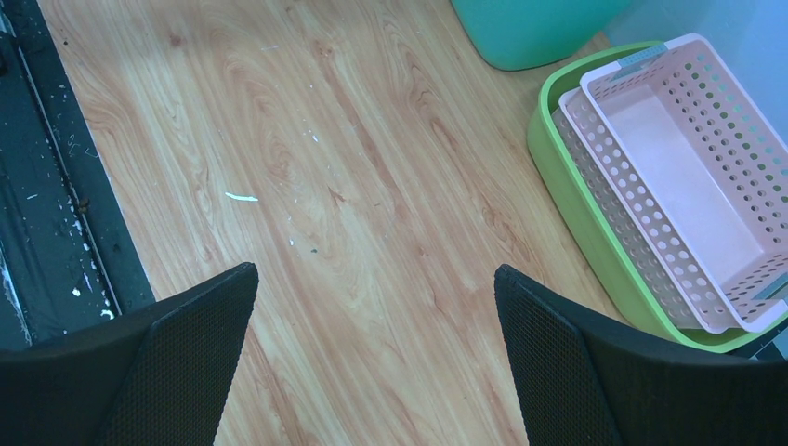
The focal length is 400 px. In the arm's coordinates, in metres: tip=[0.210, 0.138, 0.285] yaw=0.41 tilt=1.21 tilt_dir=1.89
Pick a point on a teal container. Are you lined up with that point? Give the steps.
Teal container: at (526, 32)
Where the gripper would land if lowered straight down: (319, 327)
Offset right in the picture ≈ 0.217 m
Offset up in the picture ≈ 0.341 m
Picture right, in the arm's axes = (cos(yaw), sin(yaw)) = (cos(0.41), sin(0.41)) = (0.917, 0.399)
Picture up, in the arm's axes = (-sin(yaw), cos(yaw)) = (-0.399, 0.917)
Move = offset right × picture right + offset up × picture up = 0.217 × (0.917, 0.399) + 0.341 × (-0.399, 0.917) = (0.063, 0.399) m
Target = tip + move = (0.210, 0.138) + (0.063, 0.399) = (0.273, 0.537) m
Length of the move = √(0.063² + 0.399²) = 0.404 m
Lined up (within 0.02 m)? 0.404 ≥ 0.02, so no
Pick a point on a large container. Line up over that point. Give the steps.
Large container: at (633, 299)
Where the gripper would land if lowered straight down: (319, 327)
Offset right in the picture ≈ 0.327 m
Offset up in the picture ≈ 0.031 m
Picture right, in the arm's axes = (cos(yaw), sin(yaw)) = (cos(0.41), sin(0.41)) = (0.917, 0.399)
Picture up, in the arm's axes = (-sin(yaw), cos(yaw)) = (-0.399, 0.917)
Move = offset right × picture right + offset up × picture up = 0.327 × (0.917, 0.399) + 0.031 × (-0.399, 0.917) = (0.287, 0.159) m
Target = tip + move = (0.210, 0.138) + (0.287, 0.159) = (0.497, 0.297) m
Length of the move = √(0.287² + 0.159²) = 0.328 m
Lined up to begin with (within 0.02 m)? 0.328 ≥ 0.02, so no
